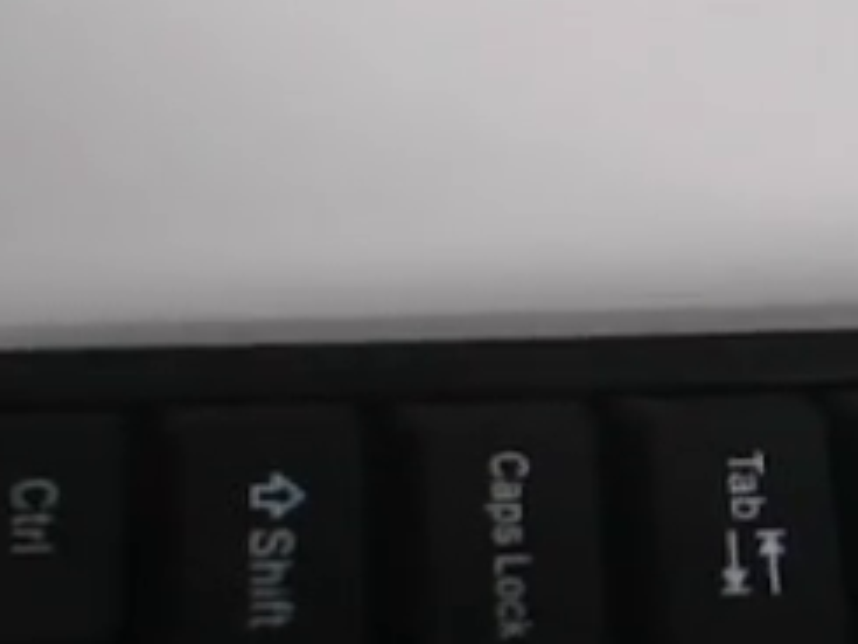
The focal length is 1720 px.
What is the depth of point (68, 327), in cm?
16.1
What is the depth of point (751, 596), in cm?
13.6
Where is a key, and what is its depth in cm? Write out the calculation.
Position in the image: (733, 474)
Opposite edges: (647, 551), (835, 531)
Span in pixels = sqrt((835 - 647)^2 + (551 - 531)^2) = 189 px
True span ≈ 1.5 cm
Distance from the camera = focal length * true span / span in pixels = 1720 * 1.5 / 189 = 13.7 cm
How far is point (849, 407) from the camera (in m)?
0.14
